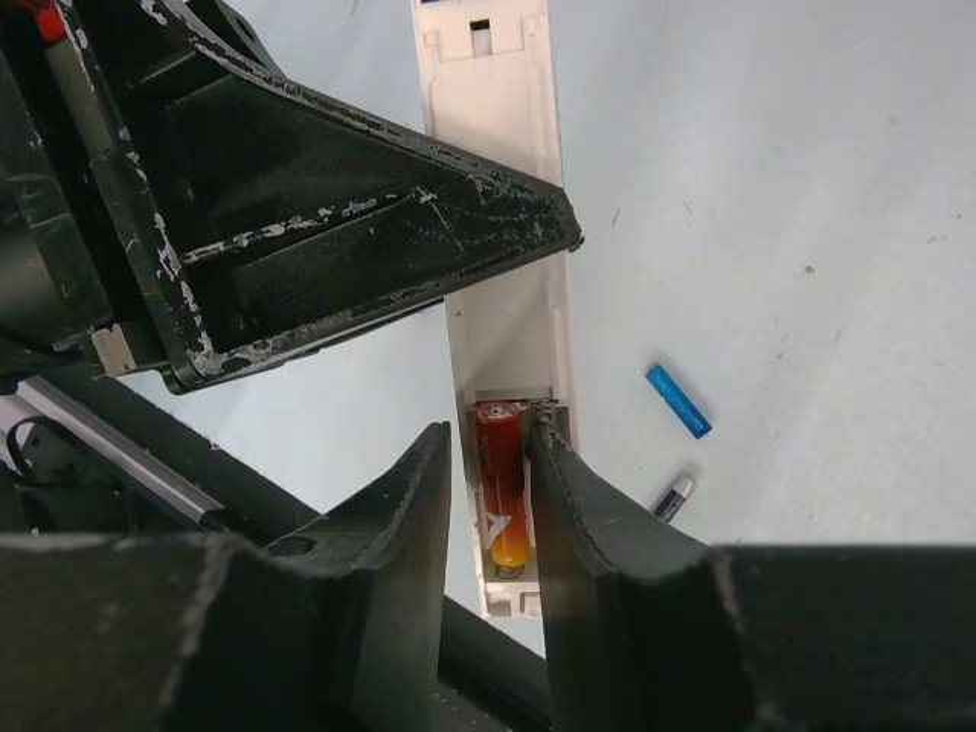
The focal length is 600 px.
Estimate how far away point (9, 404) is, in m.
0.437
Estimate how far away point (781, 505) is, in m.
0.297
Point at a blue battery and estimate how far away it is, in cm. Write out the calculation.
Location: (659, 377)
Endpoints: (651, 368), (705, 434)
Span in the image = √((705 − 651)² + (434 − 368)²) = 85 px
Physical span ≈ 4.3 cm
Distance from the camera = focal length × physical span ÷ span in the image = 600 × 4.3 ÷ 85 = 30.4 cm
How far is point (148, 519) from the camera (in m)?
0.389
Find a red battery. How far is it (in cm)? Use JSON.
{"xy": [496, 420], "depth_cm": 13.7}
